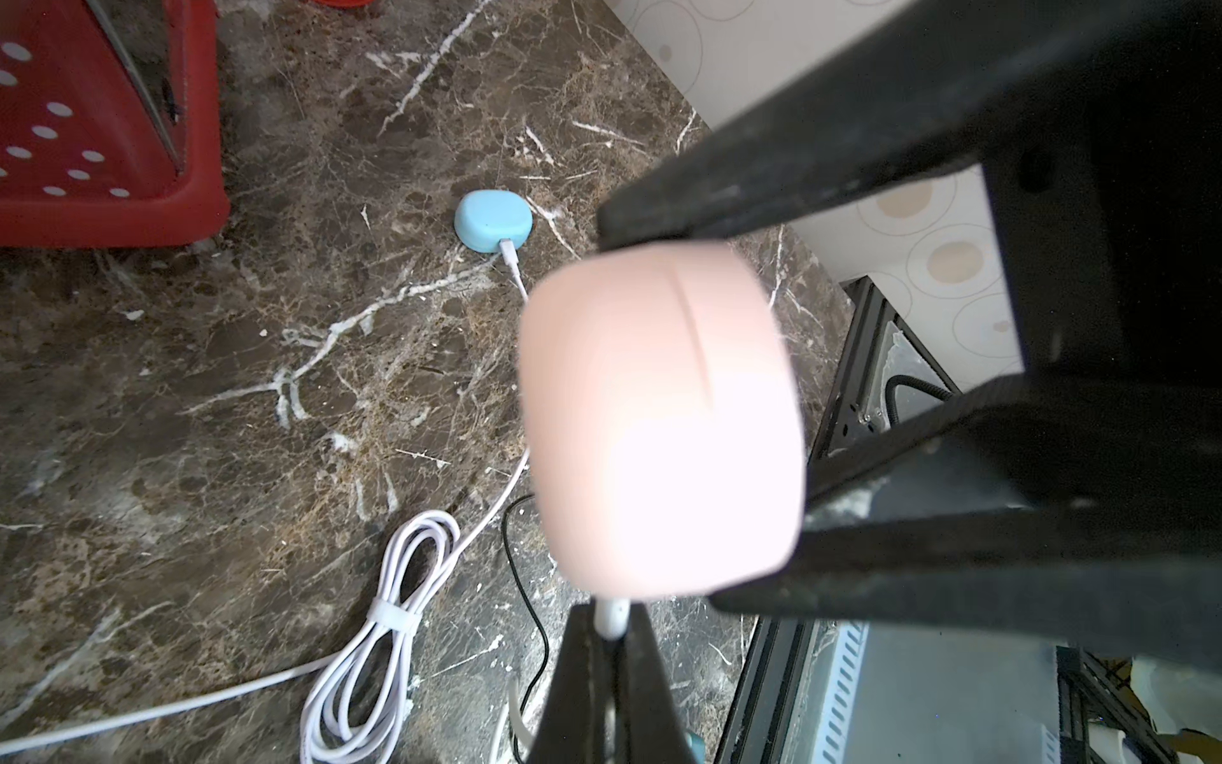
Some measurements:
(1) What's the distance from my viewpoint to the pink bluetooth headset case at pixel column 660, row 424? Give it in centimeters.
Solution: That's 4.0 cm.
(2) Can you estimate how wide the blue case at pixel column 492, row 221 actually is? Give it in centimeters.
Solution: 5.9 cm wide.
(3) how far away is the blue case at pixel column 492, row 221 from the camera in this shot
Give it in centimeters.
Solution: I'd say 32.3 cm.
